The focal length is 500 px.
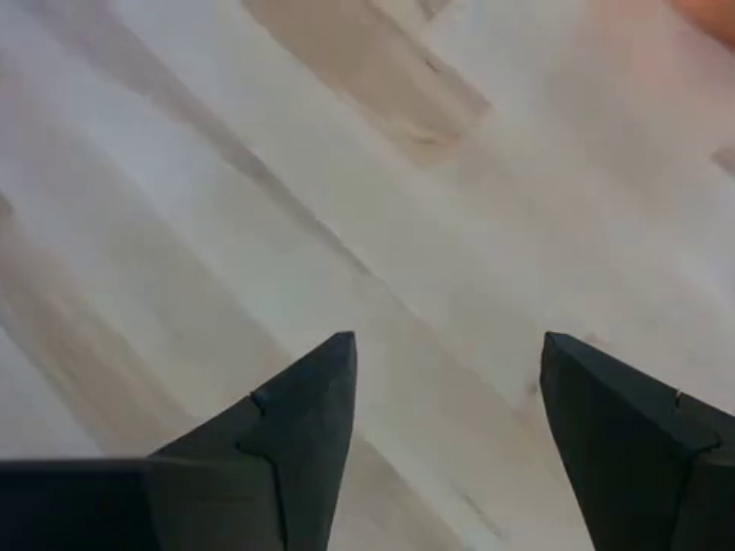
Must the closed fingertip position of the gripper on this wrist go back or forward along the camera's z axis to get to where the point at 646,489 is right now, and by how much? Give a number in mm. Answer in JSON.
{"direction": "back", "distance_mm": 42}

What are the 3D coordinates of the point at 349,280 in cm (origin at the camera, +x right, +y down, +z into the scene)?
(-0.7, 0.2, 20.0)

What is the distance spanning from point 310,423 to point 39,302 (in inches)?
7.56

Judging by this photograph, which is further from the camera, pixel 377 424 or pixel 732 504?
pixel 377 424

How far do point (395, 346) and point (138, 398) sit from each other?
102 mm

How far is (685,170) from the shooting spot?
0.628 ft

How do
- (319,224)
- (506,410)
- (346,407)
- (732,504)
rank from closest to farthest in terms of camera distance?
1. (732,504)
2. (346,407)
3. (506,410)
4. (319,224)

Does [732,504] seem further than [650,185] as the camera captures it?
No

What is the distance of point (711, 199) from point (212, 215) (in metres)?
0.20

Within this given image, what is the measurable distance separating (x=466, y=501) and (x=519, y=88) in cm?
16.8

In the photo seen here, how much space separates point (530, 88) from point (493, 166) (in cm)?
3.9

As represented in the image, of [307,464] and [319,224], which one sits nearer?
[307,464]

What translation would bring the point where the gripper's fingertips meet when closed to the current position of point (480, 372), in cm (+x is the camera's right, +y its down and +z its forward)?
(2.3, 1.8, 7.9)

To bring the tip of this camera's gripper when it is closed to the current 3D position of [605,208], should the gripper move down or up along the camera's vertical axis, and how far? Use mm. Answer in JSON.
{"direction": "up", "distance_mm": 46}

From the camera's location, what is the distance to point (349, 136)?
21.2 centimetres

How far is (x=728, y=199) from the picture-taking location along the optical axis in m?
0.19

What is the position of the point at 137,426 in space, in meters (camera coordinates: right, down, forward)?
(-0.088, 0.058, 0.199)

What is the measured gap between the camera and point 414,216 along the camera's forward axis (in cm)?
20.2

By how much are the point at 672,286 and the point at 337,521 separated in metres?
0.15

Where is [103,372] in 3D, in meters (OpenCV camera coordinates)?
(-0.104, 0.039, 0.205)

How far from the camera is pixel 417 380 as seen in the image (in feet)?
0.62

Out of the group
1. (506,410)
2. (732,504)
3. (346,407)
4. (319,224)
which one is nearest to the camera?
(732,504)

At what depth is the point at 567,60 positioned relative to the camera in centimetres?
20.7

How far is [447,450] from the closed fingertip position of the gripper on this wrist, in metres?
0.09

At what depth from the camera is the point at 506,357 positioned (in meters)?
0.19

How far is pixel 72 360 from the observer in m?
0.21

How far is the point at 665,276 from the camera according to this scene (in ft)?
0.60
